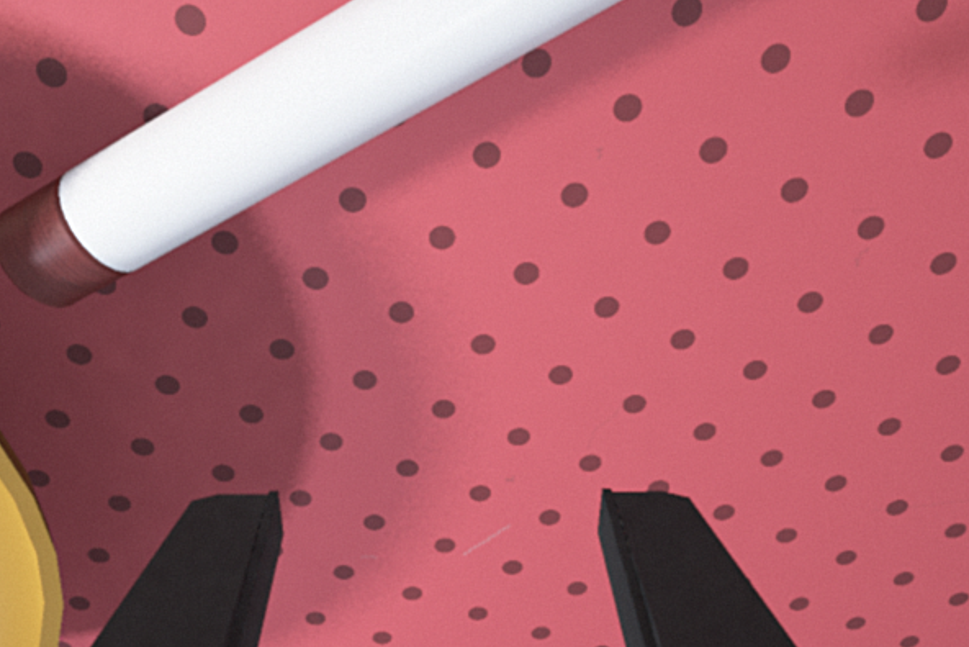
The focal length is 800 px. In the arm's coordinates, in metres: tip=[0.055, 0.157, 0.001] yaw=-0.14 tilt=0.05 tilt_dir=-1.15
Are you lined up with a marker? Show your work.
Marker: at (365, 69)
Spot straight below the gripper: (428, 241)
Offset right in the image ≈ -0.008 m
Offset up in the image ≈ 0.033 m
Image right, in the arm's axes = (cos(yaw), sin(yaw)) = (cos(-0.14), sin(-0.14)) = (0.990, -0.140)
Image up, in the arm's axes = (-sin(yaw), cos(yaw)) = (0.140, 0.990)
Move = offset right × image right + offset up × image up = -0.008 × (0.990, -0.140) + 0.033 × (0.140, 0.990) = (-0.003, 0.034) m
Target = tip + move = (0.055, 0.157) + (-0.003, 0.034) = (0.052, 0.191) m
Length of the move = √((-0.003)² + 0.034²) = 0.034 m
Lined up (within 0.02 m)? 0.034 ≥ 0.02, so no
